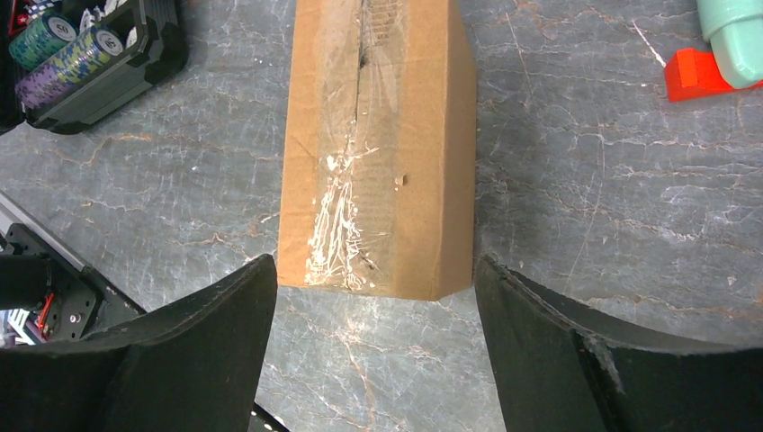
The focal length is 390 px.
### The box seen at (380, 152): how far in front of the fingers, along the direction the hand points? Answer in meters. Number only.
0.073

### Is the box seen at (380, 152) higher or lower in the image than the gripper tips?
higher

